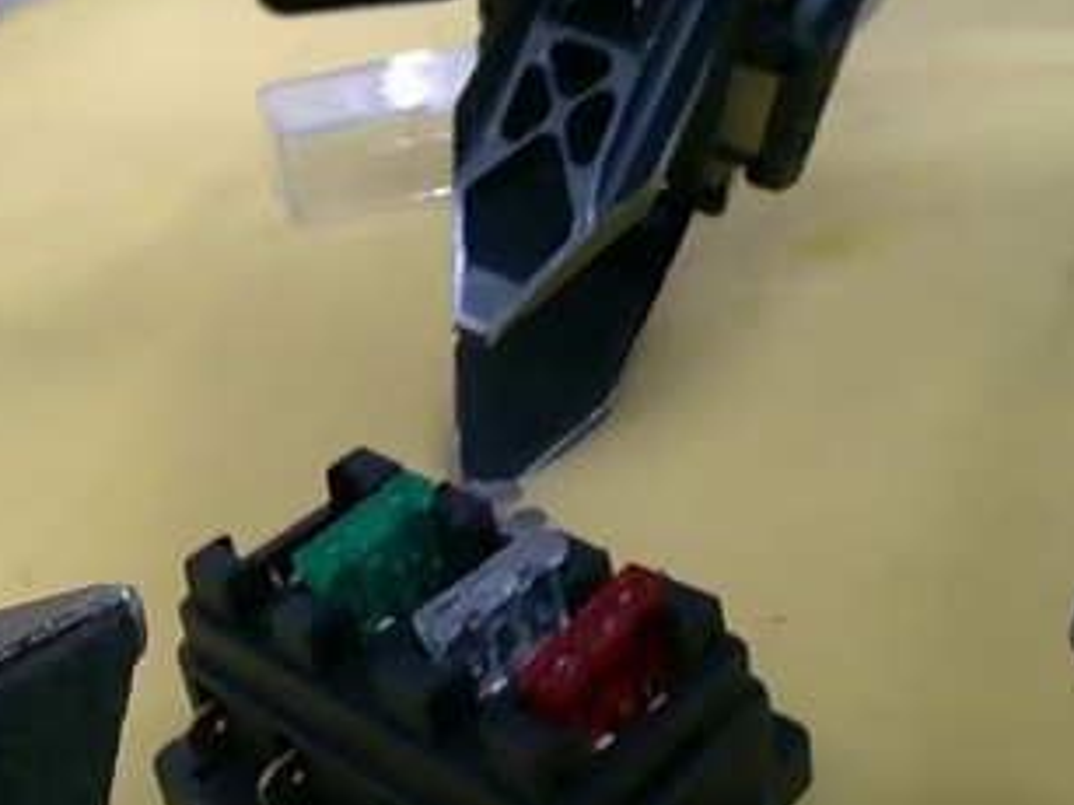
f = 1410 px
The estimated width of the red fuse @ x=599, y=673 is 1.6 centimetres.
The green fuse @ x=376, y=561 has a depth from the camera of 15.5 centimetres.
